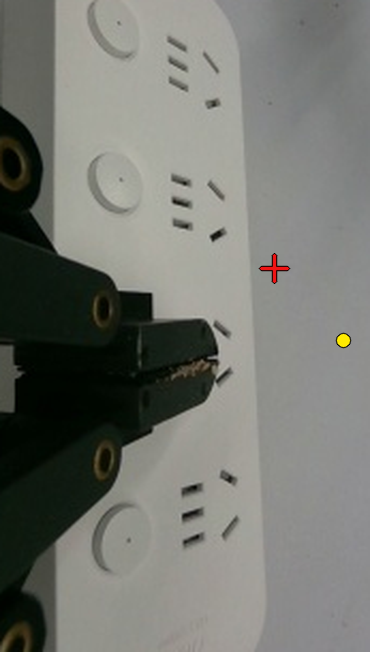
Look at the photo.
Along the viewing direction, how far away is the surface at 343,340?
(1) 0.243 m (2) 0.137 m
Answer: (1)
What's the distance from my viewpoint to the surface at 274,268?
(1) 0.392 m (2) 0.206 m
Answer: (2)
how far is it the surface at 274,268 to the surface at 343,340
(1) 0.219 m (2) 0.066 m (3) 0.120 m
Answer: (2)
